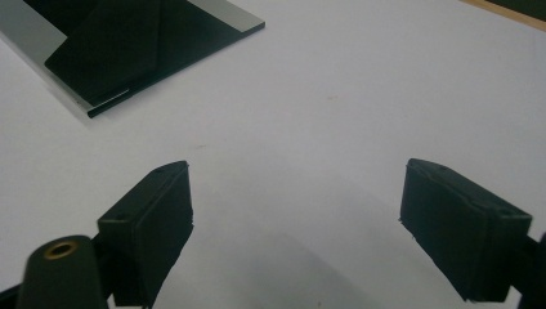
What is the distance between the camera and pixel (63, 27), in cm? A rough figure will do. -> 22 cm
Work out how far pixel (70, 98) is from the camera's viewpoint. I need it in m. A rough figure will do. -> 0.17 m
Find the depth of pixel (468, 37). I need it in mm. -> 273 mm
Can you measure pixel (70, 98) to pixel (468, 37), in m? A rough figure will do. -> 0.34 m
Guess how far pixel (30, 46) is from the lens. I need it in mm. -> 200 mm
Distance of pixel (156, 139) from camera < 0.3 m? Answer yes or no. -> Yes
